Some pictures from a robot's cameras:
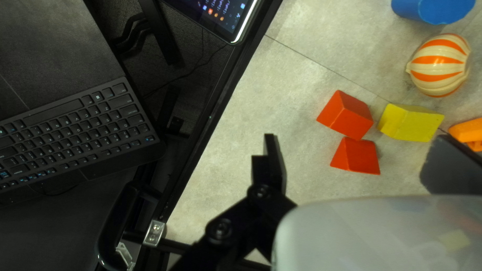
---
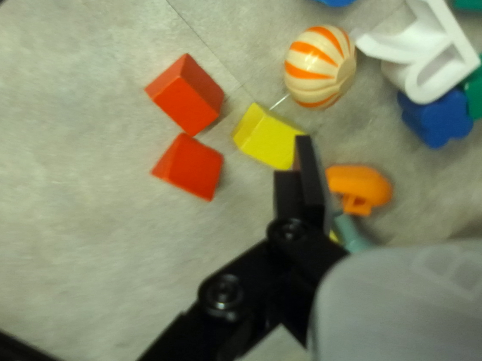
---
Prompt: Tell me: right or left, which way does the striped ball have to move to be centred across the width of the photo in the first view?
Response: left

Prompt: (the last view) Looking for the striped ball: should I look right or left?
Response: right

